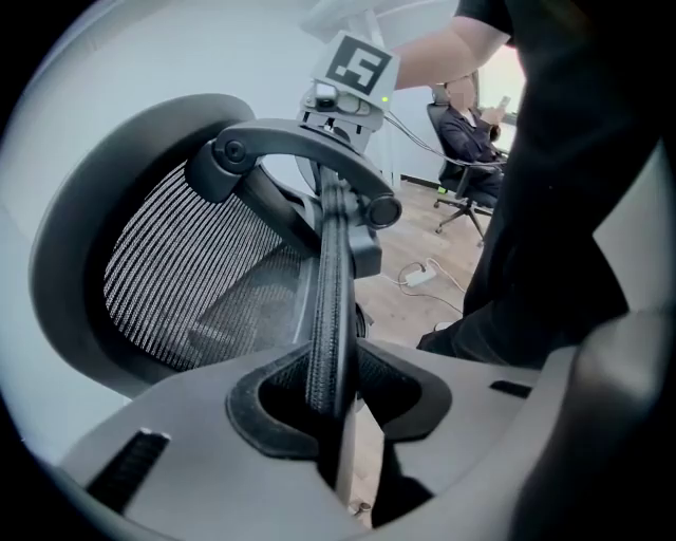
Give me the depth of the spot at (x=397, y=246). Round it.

It's about 1.39m away.

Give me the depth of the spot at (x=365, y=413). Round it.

It's about 0.75m away.

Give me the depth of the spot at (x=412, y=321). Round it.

It's about 1.00m away.

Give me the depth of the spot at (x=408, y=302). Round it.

It's about 1.08m away.

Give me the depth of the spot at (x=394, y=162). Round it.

It's about 1.66m away.

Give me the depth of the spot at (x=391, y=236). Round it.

It's about 1.48m away.

